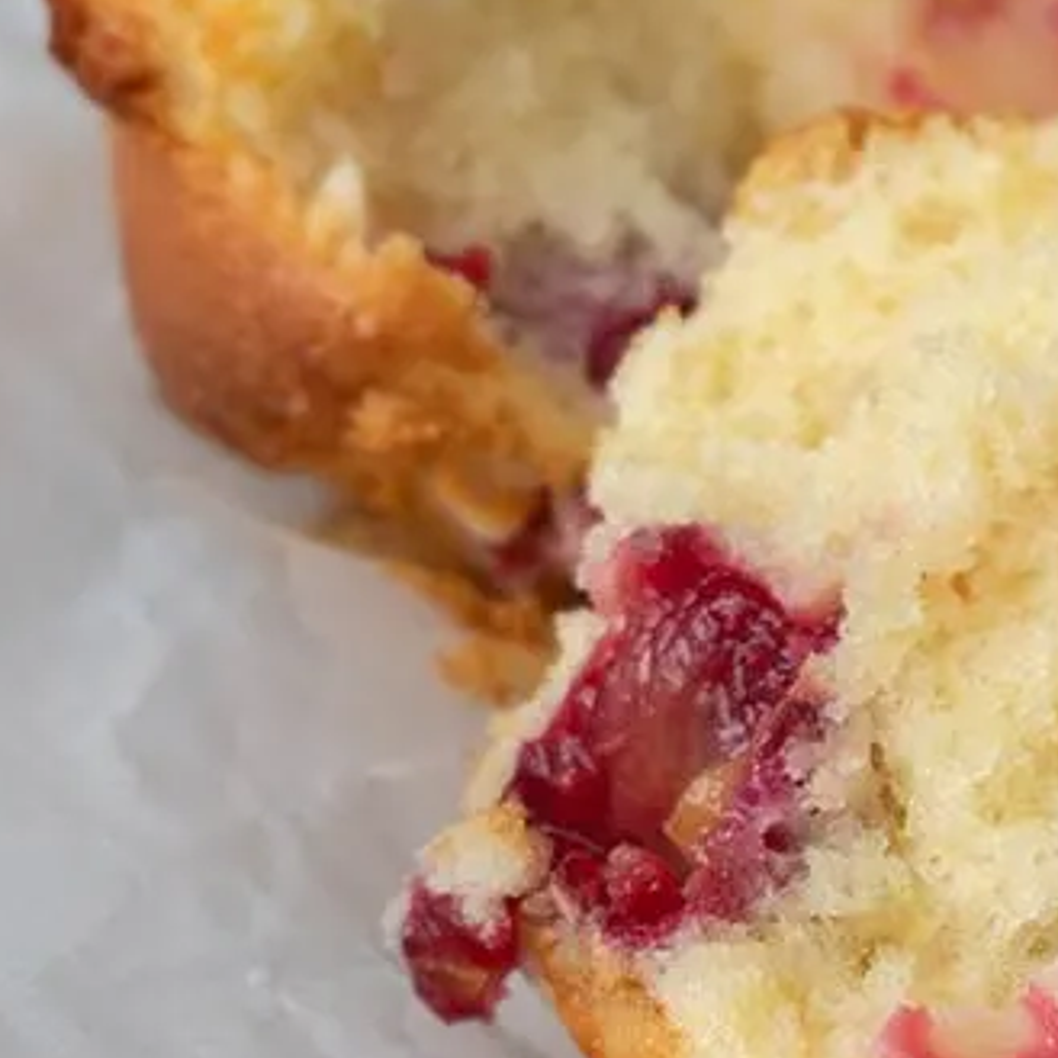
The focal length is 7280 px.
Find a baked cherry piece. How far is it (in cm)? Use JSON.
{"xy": [651, 770], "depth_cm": 34.0}
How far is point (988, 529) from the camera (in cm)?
33.9
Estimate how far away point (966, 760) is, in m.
0.334
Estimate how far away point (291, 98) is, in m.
0.373
